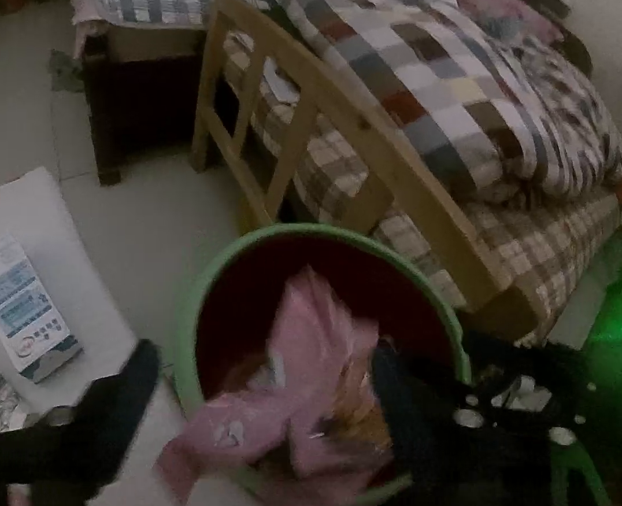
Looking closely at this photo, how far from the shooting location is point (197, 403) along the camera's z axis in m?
0.202

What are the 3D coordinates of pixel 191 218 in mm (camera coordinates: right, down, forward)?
(-301, -87, 857)

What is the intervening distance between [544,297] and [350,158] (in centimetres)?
39.9

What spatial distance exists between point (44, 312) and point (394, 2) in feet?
2.433

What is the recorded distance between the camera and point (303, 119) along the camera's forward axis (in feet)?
1.586

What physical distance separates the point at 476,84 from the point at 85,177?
0.946m

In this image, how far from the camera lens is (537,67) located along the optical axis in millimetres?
971

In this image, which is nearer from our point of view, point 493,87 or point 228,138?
point 493,87

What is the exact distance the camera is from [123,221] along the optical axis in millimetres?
788

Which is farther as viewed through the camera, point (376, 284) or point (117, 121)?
point (117, 121)

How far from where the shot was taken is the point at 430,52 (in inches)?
18.86

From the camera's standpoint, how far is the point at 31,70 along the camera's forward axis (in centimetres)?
101.2

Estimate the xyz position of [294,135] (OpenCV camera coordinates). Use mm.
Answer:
(-22, -176, 513)

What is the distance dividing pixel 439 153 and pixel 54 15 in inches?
89.63

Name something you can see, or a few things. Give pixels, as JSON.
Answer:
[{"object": "pink wrapper", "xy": [299, 388]}]

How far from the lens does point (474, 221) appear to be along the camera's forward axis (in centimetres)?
52.5

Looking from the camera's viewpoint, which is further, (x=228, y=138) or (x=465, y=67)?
(x=228, y=138)

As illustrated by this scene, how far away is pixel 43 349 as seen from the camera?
0.178 m
